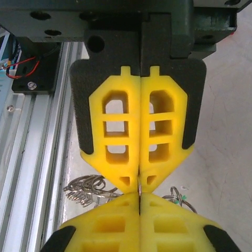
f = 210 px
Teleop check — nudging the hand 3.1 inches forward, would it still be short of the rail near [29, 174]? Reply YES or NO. YES
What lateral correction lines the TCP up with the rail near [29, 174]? left 6 inches
